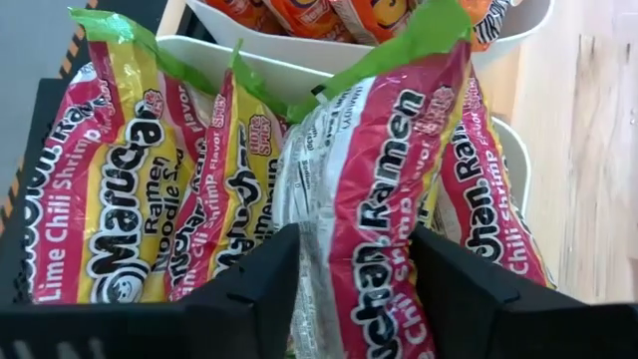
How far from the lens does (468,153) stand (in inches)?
4.50

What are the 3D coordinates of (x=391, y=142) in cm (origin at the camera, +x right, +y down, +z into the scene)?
(1.8, -1.1, 8.5)

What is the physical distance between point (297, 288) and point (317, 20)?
0.470ft

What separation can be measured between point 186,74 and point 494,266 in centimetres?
15.5

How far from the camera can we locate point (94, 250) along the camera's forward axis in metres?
0.12

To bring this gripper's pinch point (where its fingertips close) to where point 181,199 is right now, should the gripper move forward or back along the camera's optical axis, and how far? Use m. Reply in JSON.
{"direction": "forward", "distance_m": 0.032}

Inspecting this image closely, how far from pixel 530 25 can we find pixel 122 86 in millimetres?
194

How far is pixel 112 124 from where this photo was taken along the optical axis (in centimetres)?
11.7

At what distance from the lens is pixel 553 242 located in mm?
217

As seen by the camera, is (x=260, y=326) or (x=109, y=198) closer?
(x=260, y=326)

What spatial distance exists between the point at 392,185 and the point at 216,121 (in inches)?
3.49

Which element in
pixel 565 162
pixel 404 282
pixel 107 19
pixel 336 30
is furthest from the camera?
pixel 565 162

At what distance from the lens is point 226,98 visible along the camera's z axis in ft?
0.46

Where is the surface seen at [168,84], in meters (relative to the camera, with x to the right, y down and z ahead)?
(-0.069, -0.044, 0.144)

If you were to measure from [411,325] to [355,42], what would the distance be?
0.15m

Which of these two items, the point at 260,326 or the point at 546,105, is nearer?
the point at 260,326

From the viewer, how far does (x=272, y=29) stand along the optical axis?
7.31 inches

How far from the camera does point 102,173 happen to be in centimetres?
11.8

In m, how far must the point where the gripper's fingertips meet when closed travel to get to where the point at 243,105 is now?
0.08

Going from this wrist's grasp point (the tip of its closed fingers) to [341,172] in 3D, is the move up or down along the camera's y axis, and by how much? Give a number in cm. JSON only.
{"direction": "up", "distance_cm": 2.2}

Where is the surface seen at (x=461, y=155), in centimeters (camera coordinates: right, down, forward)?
(4.9, -1.0, 11.4)

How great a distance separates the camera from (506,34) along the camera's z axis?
16.9 cm

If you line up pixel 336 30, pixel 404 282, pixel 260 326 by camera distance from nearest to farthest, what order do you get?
pixel 260 326 < pixel 404 282 < pixel 336 30

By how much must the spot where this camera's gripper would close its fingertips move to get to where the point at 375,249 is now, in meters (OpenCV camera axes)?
(0.004, -0.002, -0.027)

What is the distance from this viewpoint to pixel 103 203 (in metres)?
0.12

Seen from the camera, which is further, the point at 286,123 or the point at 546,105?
the point at 546,105

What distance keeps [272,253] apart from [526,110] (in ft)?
0.77
